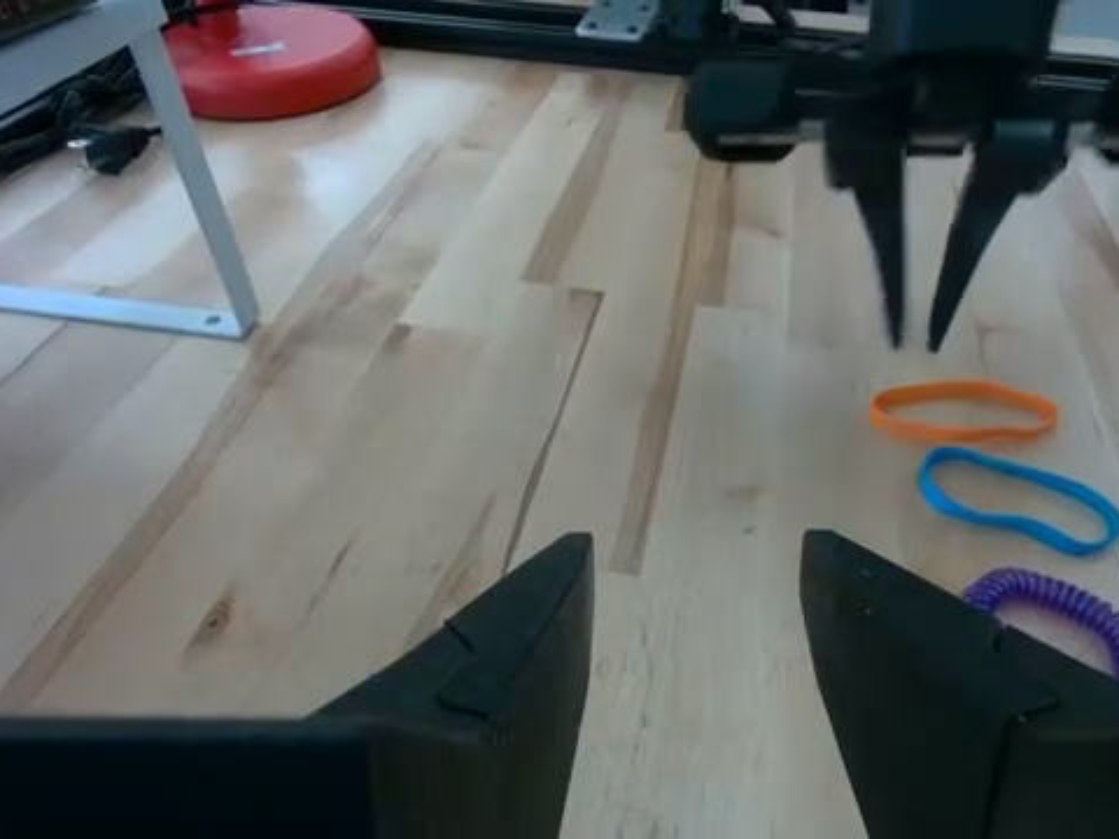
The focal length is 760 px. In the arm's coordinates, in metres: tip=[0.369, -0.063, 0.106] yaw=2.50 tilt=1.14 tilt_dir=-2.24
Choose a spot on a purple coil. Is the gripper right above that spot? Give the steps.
Purple coil: at (1012, 583)
Spot straight below the gripper: (652, 833)
Error right in the image ≈ 0.122 m
Error up in the image ≈ 0.076 m
Image right, in the arm's axes = (cos(yaw), sin(yaw)) = (cos(2.50), sin(2.50)) = (-0.801, 0.598)
Image up, in the arm's axes = (-sin(yaw), cos(yaw)) = (-0.598, -0.801)
Move = error right * image right + error up * image up = 0.122 * (-0.801, 0.598) + 0.076 * (-0.598, -0.801) = (-0.143, 0.012) m
Target = tip + move = (0.369, -0.063) + (-0.143, 0.012) = (0.226, -0.051) m
Distance to move = sqrt((-0.143)^2 + 0.012^2) = 0.144 m
Lined up (within 0.02 m)? 0.144 >= 0.02, so no
